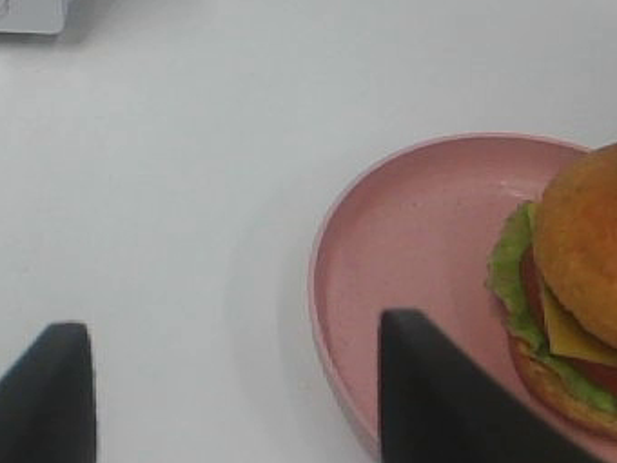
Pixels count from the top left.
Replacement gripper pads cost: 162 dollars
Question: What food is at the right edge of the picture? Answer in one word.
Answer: Burger

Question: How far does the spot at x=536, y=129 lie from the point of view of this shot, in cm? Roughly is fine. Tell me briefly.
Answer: Roughly 51 cm from the viewpoint.

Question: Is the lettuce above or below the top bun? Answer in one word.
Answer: Below

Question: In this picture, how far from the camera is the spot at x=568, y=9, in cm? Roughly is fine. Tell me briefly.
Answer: Its depth is about 58 cm.

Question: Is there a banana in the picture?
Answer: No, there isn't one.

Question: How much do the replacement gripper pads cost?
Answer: The replacement gripper pads cost 162 dollars.

